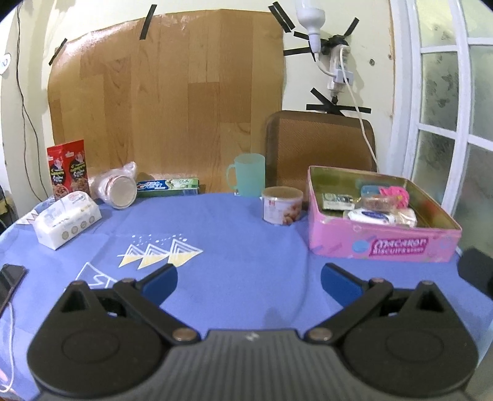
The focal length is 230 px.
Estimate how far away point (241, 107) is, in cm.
57.9
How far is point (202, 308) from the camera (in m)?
0.245
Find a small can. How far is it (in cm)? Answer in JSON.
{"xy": [282, 205], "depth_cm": 42.0}
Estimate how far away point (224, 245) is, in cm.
36.8
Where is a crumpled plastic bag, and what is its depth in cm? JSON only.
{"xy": [116, 185], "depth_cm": 47.3}
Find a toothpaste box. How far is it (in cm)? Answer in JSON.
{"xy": [168, 188], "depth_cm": 57.3}
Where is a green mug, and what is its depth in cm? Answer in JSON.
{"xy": [248, 179], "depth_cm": 56.5}
